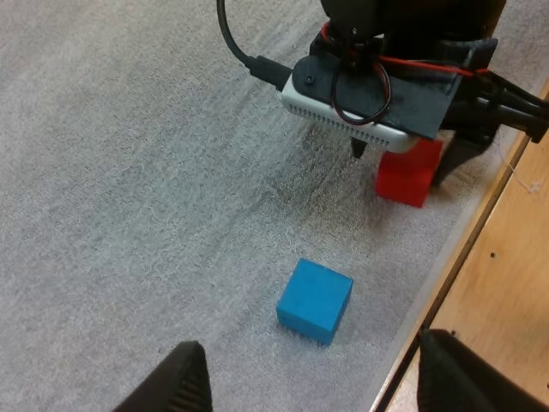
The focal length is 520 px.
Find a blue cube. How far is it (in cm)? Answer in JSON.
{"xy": [311, 306], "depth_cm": 34.3}
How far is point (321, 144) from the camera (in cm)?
44.9
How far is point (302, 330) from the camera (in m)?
0.365
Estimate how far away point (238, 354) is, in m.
0.372
